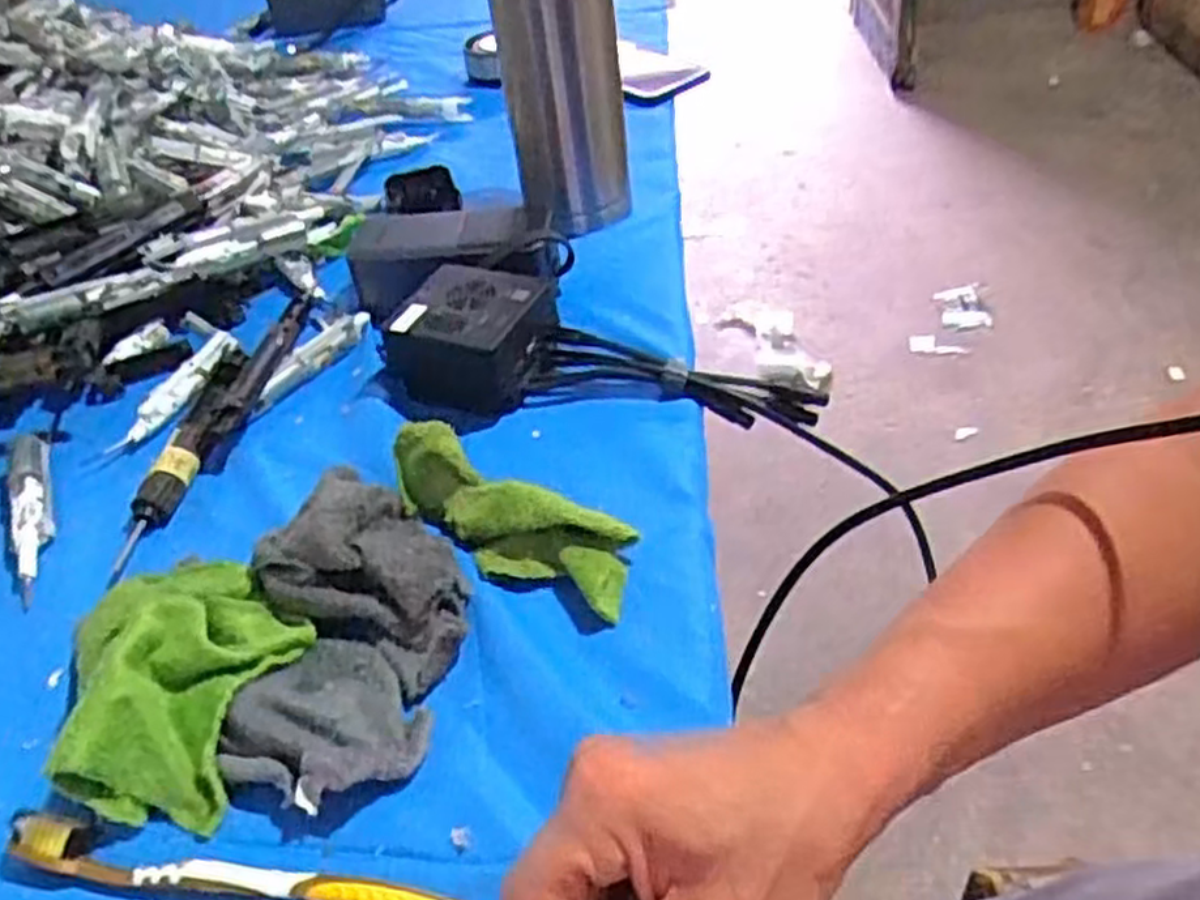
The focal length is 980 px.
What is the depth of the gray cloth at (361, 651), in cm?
42.6
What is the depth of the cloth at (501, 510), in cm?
45.9
